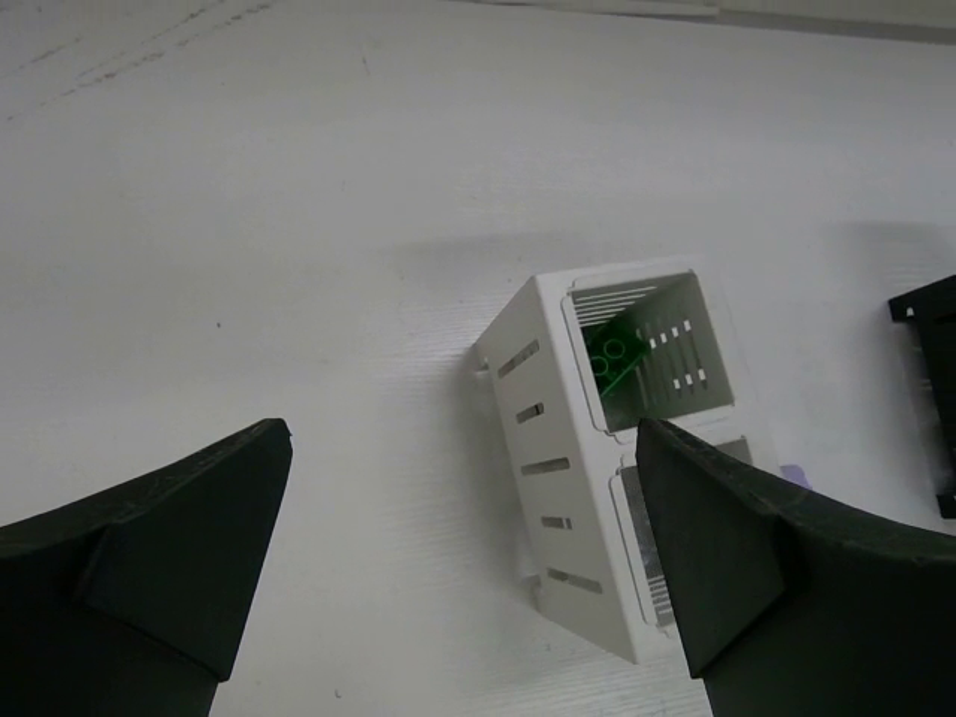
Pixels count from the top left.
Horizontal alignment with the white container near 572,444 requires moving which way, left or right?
right

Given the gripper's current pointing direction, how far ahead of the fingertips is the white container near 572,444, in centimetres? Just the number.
6.8

